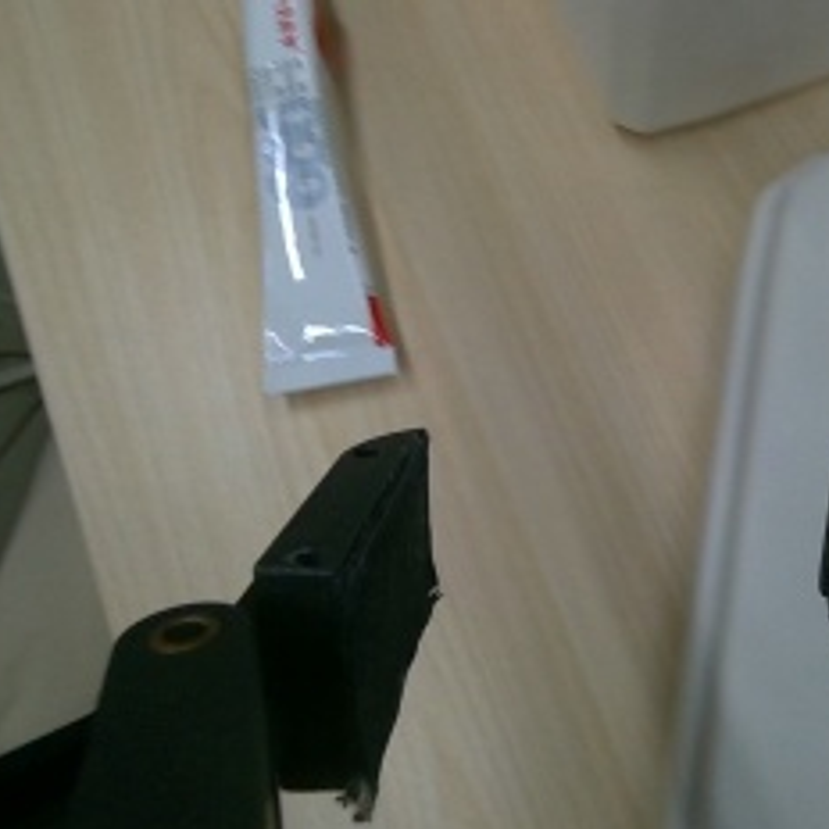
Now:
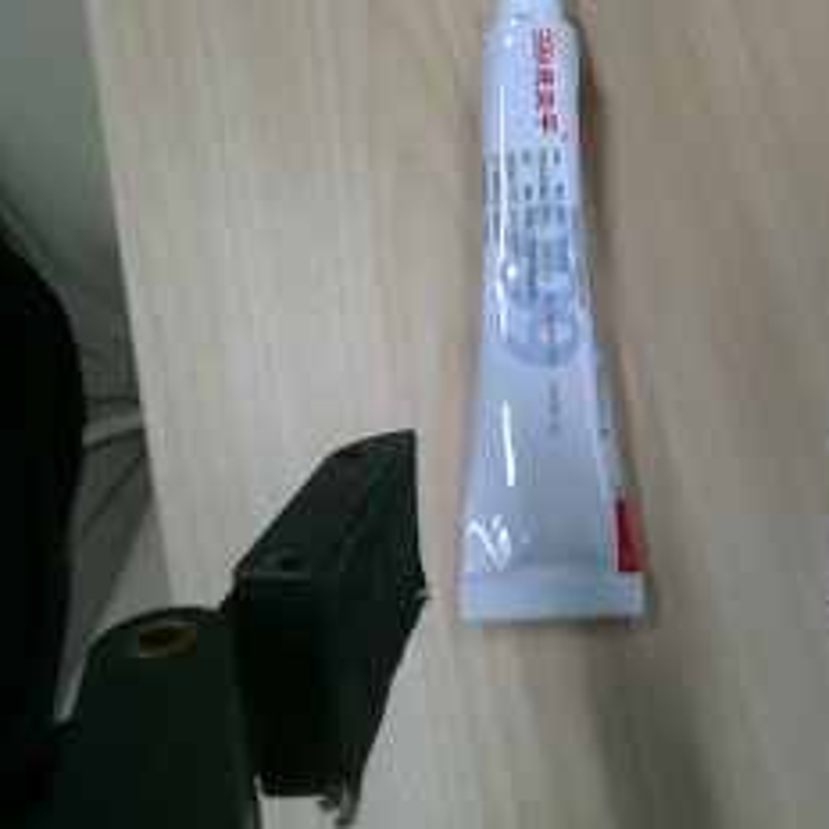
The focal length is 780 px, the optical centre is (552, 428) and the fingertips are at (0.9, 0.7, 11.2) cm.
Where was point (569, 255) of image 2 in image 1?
[313, 130]
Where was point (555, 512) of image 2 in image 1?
[325, 308]
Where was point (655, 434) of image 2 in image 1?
[401, 257]
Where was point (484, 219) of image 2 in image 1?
[253, 116]
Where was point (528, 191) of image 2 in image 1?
[280, 90]
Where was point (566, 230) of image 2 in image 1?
[309, 114]
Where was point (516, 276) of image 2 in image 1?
[278, 150]
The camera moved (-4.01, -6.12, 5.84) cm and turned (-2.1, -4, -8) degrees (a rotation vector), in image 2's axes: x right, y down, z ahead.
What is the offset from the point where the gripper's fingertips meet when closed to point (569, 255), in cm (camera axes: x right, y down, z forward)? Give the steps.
Match in image 1: (313, 130)
Lens distortion: small
Corrected for the turn = (313, 130) rotated by (2.1, 4, 8) degrees = (413, 75)
Shift in y = 75 - 255 = -180 px
Pixels from centre = 75 - 428 = -353 px
Depth = (focal length × move down - pixels from centre × move ahead) / shift = (780 × (-6.12) - (-353) × 5.84) / (-180) = (-4773.6 - (-2061.52)) / (-180) = -2712.08 / (-180) = 15.1 cm
Right of the camera = (x - centre x) × depth / focal length = (569 - 552) × 15.1 / 780 = 0.3 cm
Down from the camera = (y - centre y) × depth / focal length = (255 - 428) × 15.1 / 780 = -3.3 cm
From the fingertips = (right, down, depth) - fingertips = (0.3, -3.3, 15.1) - (0.9, 0.7, 11.2) = (-0.6, -4.0, 3.9) cm
Between the fingers? no
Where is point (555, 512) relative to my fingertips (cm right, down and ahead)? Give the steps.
Match in image 1: (325, 308)
Lens distortion: small
Corrected for the turn = (325, 308) rotated by (2.1, 4, 8) degrees = (402, 254)
Shift in y = 254 - 512 = -258 px
Pixels from centre = 254 - 428 = -174 px
Depth = (focal length × move down - pixels from centre × move ahead) / shift = (780 × (-6.12) - (-174) × 5.84) / (-258) = (-4773.6 - (-1016.16)) / (-258) = -3757.44 / (-258) = 14.6 cm
Right of the camera = (x - centre x) × depth / focal length = (555 - 552) × 14.6 / 780 = 0.1 cm
Down from the camera = (y - centre y) × depth / focal length = (512 - 428) × 14.6 / 780 = 1.6 cm
From the fingertips = (right, down, depth) - fingertips = (0.1, 1.6, 14.6) - (0.9, 0.7, 11.2) = (-0.8, 0.9, 3.4) cm
Between the fingers? no
